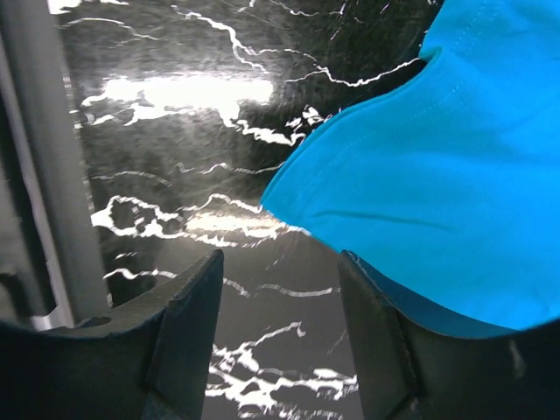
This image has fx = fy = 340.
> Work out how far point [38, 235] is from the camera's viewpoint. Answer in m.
Point [38, 235] sits about 0.201 m away.
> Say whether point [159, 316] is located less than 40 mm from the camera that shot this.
Nope
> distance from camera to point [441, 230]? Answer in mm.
It's about 188 mm away.
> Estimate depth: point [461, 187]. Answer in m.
It's roughly 0.178 m from the lens.
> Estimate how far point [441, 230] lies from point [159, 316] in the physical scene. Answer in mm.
roughly 159 mm
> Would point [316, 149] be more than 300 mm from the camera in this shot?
Nope
